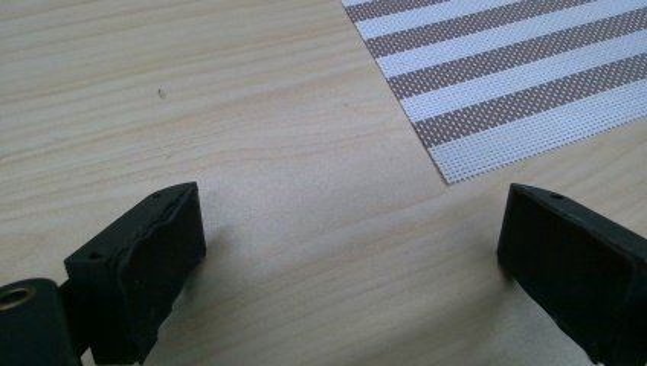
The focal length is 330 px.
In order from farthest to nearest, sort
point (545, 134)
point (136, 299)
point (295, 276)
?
point (545, 134) → point (295, 276) → point (136, 299)

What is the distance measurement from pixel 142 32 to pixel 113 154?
0.062 metres

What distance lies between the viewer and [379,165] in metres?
0.112

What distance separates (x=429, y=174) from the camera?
0.111 metres

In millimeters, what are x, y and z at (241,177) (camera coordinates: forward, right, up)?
(110, -27, 2)

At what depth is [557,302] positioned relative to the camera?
67mm

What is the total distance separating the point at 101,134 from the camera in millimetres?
118

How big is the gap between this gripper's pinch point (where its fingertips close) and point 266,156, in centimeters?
3.4

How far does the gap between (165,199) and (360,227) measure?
0.182 feet

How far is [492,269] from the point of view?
0.317 feet

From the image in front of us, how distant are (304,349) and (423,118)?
8.6cm

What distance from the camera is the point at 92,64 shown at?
0.133 m

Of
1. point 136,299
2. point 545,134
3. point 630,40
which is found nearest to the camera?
point 136,299

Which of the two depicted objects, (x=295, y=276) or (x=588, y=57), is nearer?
(x=295, y=276)

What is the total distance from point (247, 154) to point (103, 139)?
53 mm

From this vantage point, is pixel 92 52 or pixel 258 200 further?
pixel 92 52

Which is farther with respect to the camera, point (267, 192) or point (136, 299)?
point (267, 192)

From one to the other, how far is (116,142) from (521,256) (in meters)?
0.129

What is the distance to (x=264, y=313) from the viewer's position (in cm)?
9.1

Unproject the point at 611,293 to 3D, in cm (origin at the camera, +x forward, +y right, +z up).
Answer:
(5.6, 4.9, -1.9)

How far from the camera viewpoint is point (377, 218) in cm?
10.4

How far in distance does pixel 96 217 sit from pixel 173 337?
0.046m

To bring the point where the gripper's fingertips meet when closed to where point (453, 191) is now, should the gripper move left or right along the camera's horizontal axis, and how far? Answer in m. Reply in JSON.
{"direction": "right", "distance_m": 0.033}

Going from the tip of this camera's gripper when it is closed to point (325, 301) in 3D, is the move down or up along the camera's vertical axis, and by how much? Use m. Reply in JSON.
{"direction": "down", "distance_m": 0.026}

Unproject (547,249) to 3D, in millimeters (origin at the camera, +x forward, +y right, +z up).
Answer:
(69, 47, -14)

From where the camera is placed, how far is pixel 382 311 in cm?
9.1

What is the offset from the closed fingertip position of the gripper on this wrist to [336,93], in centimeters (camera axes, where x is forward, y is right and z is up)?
(1.3, -0.5, 4.2)
